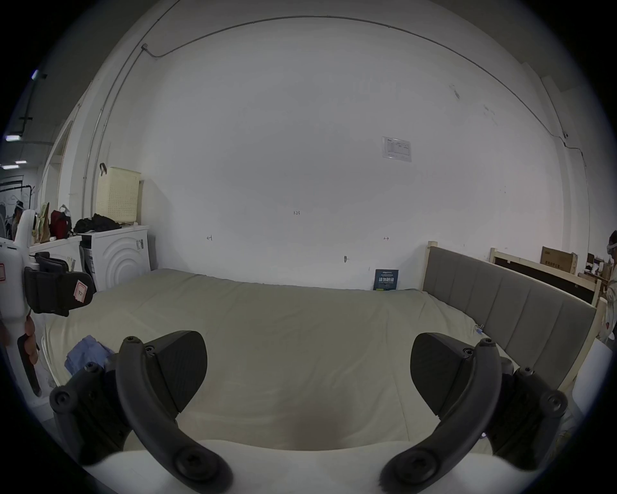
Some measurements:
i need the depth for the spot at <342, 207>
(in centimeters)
116.5 cm
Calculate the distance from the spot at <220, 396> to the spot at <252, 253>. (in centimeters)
98.6 cm
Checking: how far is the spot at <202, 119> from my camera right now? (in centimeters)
109.8 cm
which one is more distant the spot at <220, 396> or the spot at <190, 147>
the spot at <190, 147>
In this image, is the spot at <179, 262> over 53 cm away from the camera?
yep
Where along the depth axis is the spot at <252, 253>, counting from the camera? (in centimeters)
123.5 cm
